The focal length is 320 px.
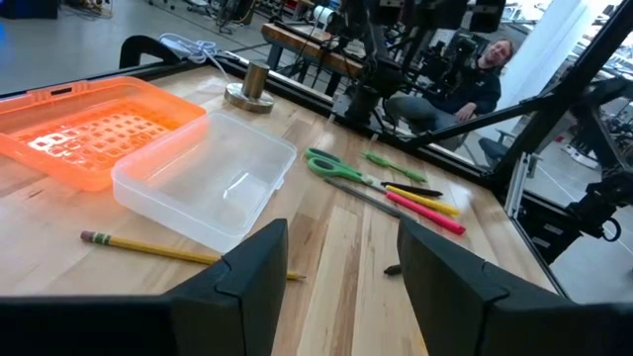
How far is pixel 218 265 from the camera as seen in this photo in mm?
72

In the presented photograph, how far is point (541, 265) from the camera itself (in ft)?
1.718

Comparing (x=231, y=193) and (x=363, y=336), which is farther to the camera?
(x=231, y=193)

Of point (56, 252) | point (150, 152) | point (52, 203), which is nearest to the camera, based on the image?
point (56, 252)

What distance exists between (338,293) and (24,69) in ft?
8.967

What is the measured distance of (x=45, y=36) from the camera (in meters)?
2.591

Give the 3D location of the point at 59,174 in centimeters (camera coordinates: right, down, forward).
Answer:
(-23.7, -0.6, 29.0)

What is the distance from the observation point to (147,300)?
3.4 cm

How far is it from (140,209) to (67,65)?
9.114ft

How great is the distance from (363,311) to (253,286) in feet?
0.862

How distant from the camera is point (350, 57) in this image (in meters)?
1.782

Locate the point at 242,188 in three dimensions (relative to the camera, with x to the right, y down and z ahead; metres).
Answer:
(-0.092, 0.009, 0.388)

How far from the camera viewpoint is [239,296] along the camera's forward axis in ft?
0.195

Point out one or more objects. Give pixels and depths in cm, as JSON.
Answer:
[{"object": "box", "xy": [207, 183], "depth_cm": 37.0}]

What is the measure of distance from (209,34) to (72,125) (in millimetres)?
4572

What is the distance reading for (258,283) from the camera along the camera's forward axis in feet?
0.228

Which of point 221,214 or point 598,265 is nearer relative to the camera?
point 221,214

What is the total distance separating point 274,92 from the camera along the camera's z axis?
74.5cm
